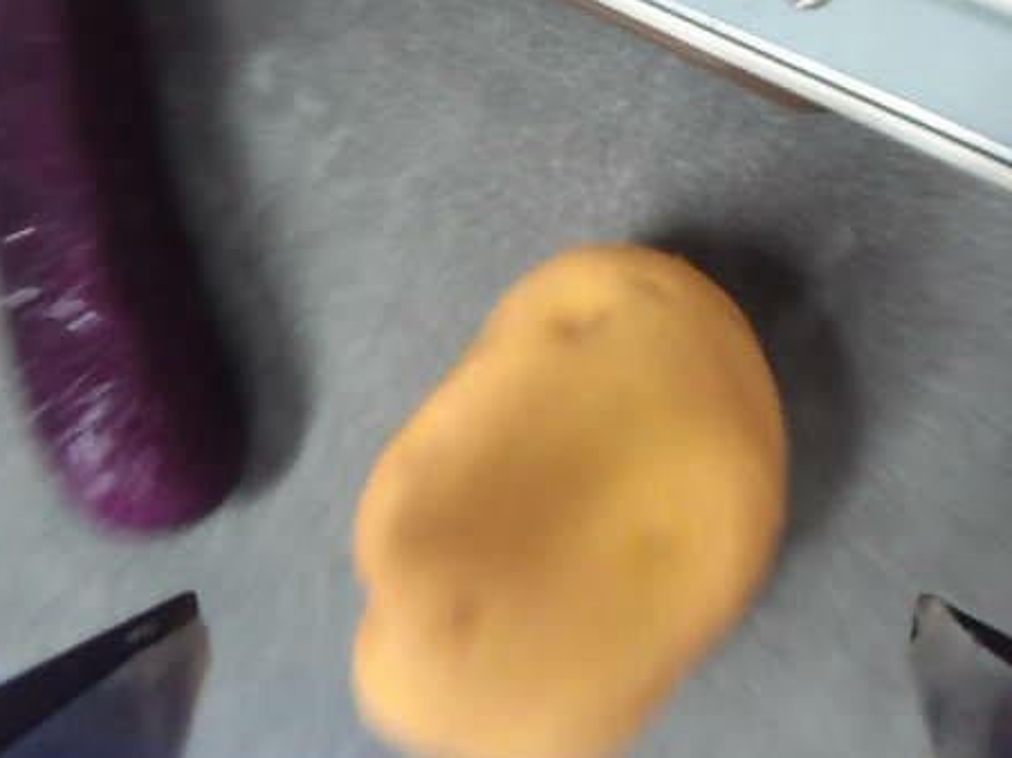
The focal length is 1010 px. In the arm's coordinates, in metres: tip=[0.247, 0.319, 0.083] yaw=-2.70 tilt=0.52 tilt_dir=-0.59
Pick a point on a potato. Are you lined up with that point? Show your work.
Potato: pixel (573, 516)
Spot straight below the gripper: (588, 609)
Gap right in the image ≈ -0.003 m
Gap up in the image ≈ 0.013 m
Image right, in the arm's axes = (cos(yaw), sin(yaw)) = (cos(-2.70), sin(-2.70)) = (-0.904, -0.427)
Image up, in the arm's axes = (-sin(yaw), cos(yaw)) = (0.427, -0.904)
Move = gap right × image right + gap up × image up = -0.003 × (-0.904, -0.427) + 0.013 × (0.427, -0.904) = (0.008, -0.010) m
Target = tip + move = (0.247, 0.319) + (0.008, -0.010) = (0.255, 0.309) m
Distance to move = √(0.008² + (-0.010)²) = 0.013 m
Lined up (within 0.02 m)? 0.013 < 0.02, so yes
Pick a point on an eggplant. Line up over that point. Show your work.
Eggplant: pixel (124, 366)
Spot straight below the gripper: (588, 609)
Gap right in the image ≈ -0.098 m
Gap up in the image ≈ 0.040 m
Image right, in the arm's axes = (cos(yaw), sin(yaw)) = (cos(-2.70), sin(-2.70)) = (-0.904, -0.427)
Image up, in the arm's axes = (-sin(yaw), cos(yaw)) = (0.427, -0.904)
Move = gap right × image right + gap up × image up = -0.098 × (-0.904, -0.427) + 0.040 × (0.427, -0.904) = (0.106, 0.006) m
Target = tip + move = (0.247, 0.319) + (0.106, 0.006) = (0.353, 0.325) m
Distance to move = √(0.106² + 0.006²) = 0.106 m
Lined up to begin with (within 0.02 m)? 0.106 ≥ 0.02, so no
